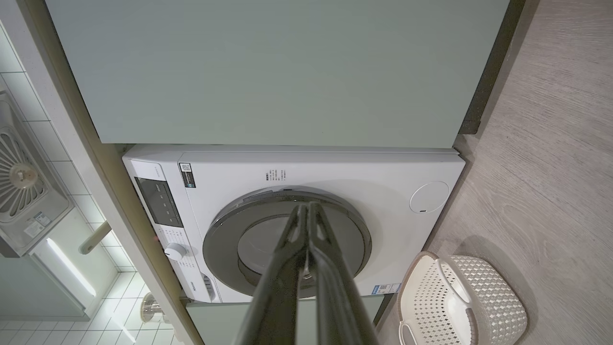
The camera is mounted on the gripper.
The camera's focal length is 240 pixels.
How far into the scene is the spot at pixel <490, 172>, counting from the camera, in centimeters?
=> about 53.9 cm
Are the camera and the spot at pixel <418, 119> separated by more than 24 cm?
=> yes
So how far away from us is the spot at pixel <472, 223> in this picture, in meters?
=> about 0.590 m
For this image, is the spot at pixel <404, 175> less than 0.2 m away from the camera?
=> no
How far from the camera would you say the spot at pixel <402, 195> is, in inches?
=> about 24.3 in
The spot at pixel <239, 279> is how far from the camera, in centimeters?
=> about 71.9 cm
